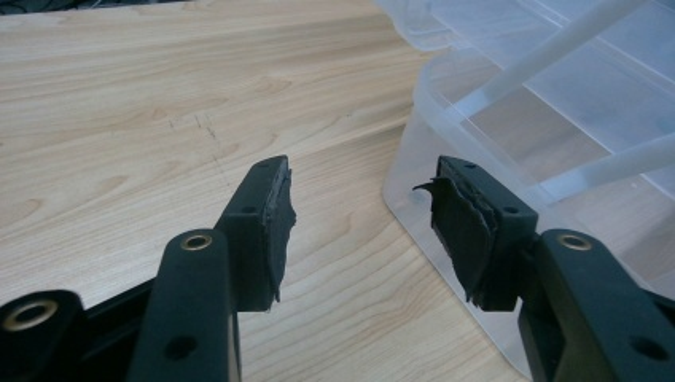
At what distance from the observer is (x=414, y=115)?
211mm

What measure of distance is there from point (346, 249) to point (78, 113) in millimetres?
238

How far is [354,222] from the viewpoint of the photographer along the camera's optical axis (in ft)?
0.823

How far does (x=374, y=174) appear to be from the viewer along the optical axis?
0.282 m

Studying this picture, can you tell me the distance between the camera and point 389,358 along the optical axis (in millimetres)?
197

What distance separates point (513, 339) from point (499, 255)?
172mm

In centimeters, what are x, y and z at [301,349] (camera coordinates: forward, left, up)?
(19.3, 2.0, -8.8)

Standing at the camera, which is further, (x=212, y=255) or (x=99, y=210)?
(x=99, y=210)

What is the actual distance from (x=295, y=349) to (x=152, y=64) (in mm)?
289

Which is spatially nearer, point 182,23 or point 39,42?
point 39,42

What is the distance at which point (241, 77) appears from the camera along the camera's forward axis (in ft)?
1.093

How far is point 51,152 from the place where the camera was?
24.7 centimetres

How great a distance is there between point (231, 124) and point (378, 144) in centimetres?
12.7

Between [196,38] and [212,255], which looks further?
[196,38]

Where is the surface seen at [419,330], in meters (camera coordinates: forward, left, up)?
(0.210, -0.050, -0.085)

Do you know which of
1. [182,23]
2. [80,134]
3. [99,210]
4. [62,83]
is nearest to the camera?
[99,210]

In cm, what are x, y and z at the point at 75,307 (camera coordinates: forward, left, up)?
(5.9, 4.5, -2.0)

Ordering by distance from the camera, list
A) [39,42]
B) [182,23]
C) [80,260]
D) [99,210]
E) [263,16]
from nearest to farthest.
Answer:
1. [80,260]
2. [99,210]
3. [39,42]
4. [182,23]
5. [263,16]

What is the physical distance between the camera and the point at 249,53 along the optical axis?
0.359 meters

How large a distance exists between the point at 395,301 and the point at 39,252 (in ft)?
0.712

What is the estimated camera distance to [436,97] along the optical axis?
0.183 metres

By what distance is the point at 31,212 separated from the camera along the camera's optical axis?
218mm

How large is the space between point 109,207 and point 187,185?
50 mm
